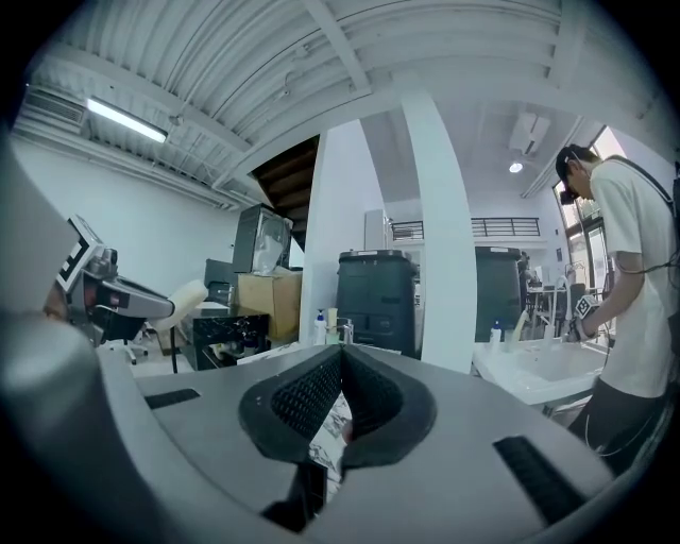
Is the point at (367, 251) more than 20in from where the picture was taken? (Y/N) Y
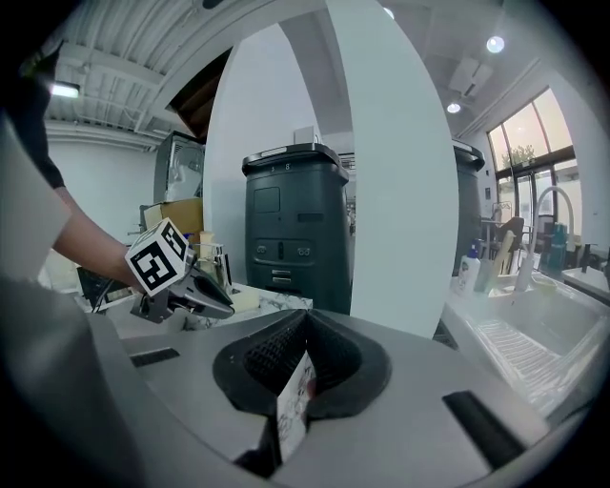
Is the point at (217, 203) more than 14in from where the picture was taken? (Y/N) Y
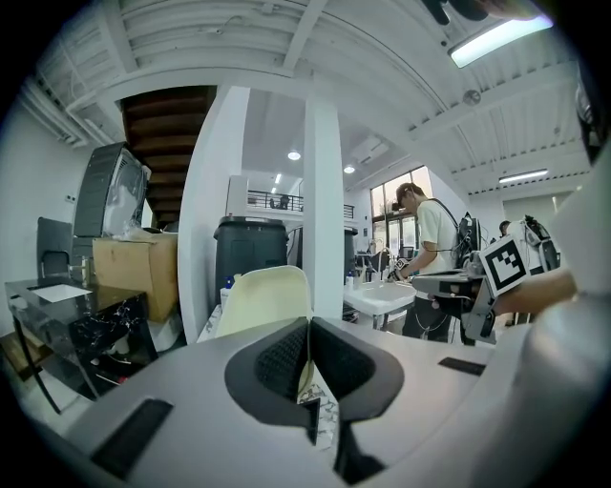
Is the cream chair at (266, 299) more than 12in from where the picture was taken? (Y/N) N
